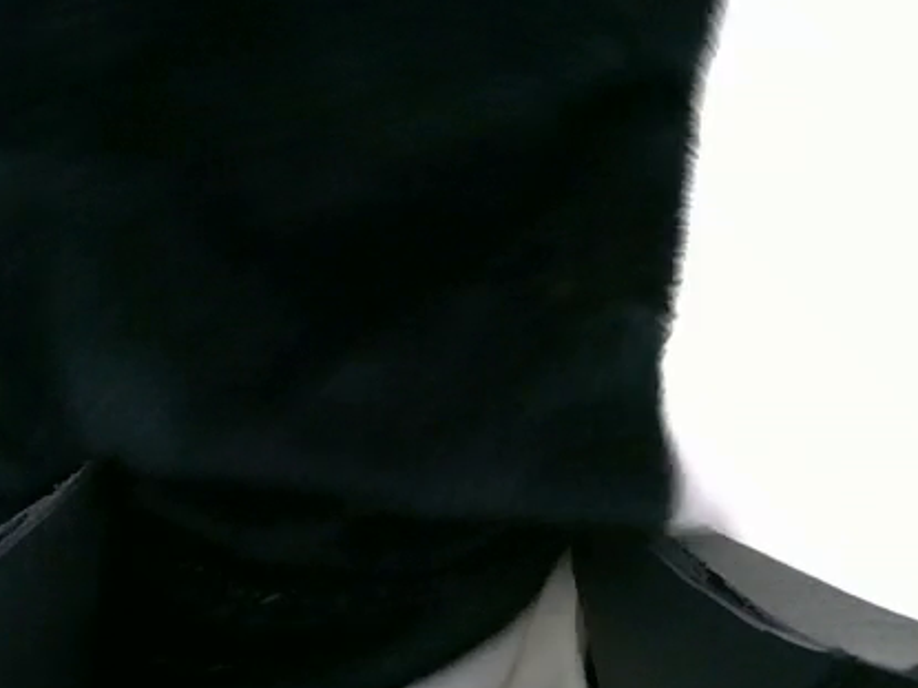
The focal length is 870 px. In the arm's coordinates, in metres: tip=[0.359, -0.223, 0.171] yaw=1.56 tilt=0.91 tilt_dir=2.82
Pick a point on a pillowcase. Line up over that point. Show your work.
Pillowcase: pixel (246, 213)
Spot straight below the gripper: (349, 479)
Gap right in the picture ≈ -0.018 m
Gap up in the picture ≈ 0.044 m
Picture right, in the arm's axes = (cos(yaw), sin(yaw)) = (cos(1.56), sin(1.56)) = (0.011, 1.000)
Picture up, in the arm's axes = (-sin(yaw), cos(yaw)) = (-1.000, 0.011)
Move = gap right × picture right + gap up × picture up = -0.018 × (0.011, 1.000) + 0.044 × (-1.000, 0.011) = (-0.044, -0.018) m
Goal = tip + move = (0.359, -0.223) + (-0.044, -0.018) = (0.315, -0.241) m
Distance to move = √((-0.044)² + (-0.018)²) = 0.048 m
Lined up before moving (within 0.02 m)? 0.048 ≥ 0.02, so no
